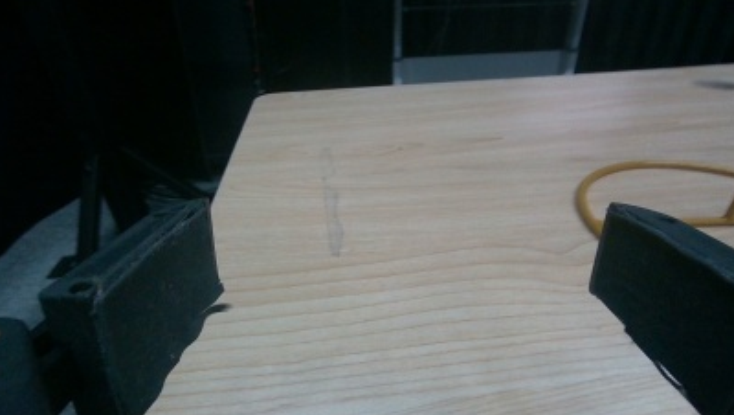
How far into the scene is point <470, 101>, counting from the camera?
45.0 cm
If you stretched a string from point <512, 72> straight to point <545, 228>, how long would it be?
169.2 cm
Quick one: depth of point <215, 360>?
16.3 cm
